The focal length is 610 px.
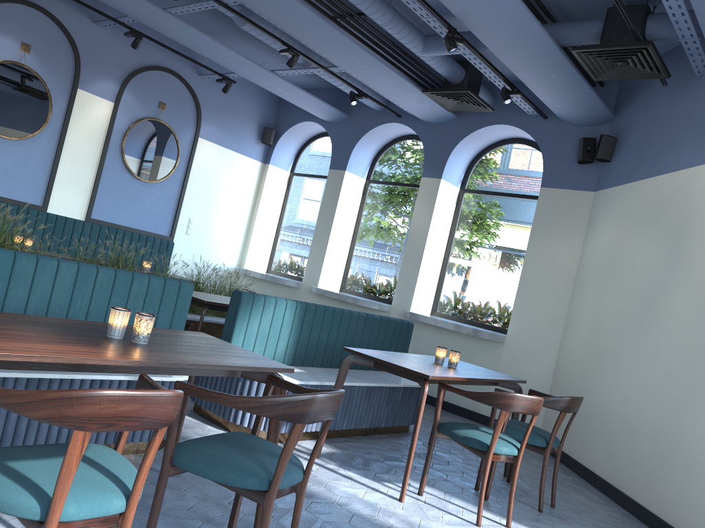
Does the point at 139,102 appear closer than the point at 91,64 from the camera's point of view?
No

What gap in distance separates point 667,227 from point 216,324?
4.29m

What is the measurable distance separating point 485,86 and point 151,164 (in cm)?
443

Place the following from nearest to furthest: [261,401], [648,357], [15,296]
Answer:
[261,401] → [15,296] → [648,357]

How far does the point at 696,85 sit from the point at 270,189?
6.26 meters

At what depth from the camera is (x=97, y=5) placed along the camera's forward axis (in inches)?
288

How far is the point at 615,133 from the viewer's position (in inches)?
244

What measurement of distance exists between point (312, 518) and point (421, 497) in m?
0.97

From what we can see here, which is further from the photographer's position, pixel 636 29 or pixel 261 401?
pixel 636 29

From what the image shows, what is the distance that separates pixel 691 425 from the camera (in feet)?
13.5

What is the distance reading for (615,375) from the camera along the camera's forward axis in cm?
515

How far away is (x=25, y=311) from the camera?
314 cm

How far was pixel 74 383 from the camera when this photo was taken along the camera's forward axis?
296 centimetres

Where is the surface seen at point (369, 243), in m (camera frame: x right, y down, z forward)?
(0.24, -0.30, 8.73)

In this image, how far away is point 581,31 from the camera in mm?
5048

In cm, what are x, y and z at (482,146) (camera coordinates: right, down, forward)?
(165, -149, 774)

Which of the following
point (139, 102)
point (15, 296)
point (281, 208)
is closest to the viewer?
point (15, 296)

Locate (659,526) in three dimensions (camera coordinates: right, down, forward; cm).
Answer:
(209, 179, 416)

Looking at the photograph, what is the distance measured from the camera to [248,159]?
9419mm

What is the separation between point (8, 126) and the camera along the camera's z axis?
680 centimetres

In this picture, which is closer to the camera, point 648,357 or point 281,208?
point 648,357

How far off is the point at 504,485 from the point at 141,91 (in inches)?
254

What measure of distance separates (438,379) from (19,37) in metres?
6.10
